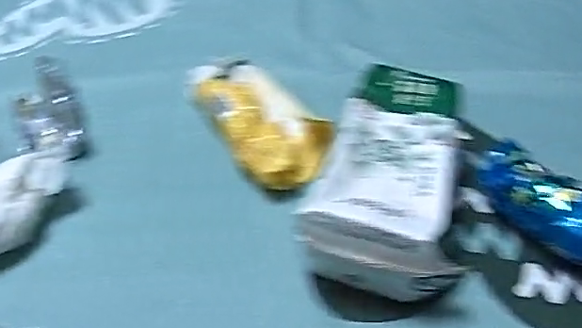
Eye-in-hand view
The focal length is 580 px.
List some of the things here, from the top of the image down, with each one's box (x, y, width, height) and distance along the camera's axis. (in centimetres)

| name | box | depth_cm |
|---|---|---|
| yellow snack wrapper | [189, 62, 145, 129] | 27.5 |
| white and green packet | [296, 65, 167, 237] | 21.1 |

